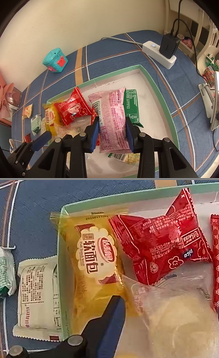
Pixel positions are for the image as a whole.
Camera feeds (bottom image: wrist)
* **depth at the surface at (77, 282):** 6 in
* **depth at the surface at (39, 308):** 7 in
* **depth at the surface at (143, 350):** 7 in
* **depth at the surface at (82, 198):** 9 in
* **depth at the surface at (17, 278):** 9 in
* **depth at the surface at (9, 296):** 9 in
